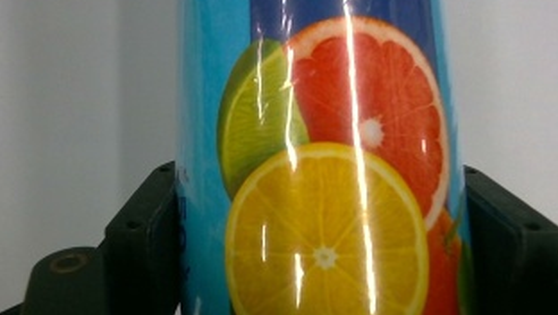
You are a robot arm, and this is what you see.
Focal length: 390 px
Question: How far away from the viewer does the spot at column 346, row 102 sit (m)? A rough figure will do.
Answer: Somewhere near 0.06 meters.

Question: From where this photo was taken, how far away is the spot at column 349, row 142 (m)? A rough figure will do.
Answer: It's roughly 0.06 meters from the lens.

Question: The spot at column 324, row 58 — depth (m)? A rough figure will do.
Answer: 0.06 meters.

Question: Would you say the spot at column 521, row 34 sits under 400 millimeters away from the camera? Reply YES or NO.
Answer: YES

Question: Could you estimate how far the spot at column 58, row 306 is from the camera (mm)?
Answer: 52 millimeters.

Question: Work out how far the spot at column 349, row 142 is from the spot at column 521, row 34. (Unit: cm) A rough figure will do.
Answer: roughly 26 centimeters

